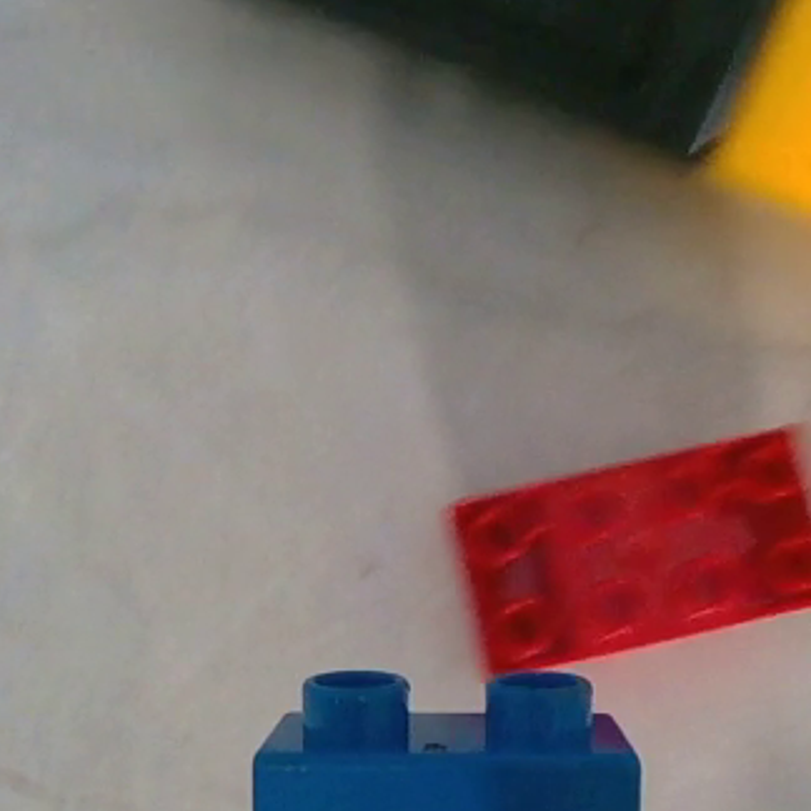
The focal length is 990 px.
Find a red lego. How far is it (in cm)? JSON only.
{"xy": [692, 541], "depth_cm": 16.8}
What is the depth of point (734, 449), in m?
0.171
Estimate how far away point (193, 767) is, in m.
0.183
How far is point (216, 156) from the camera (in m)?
0.198
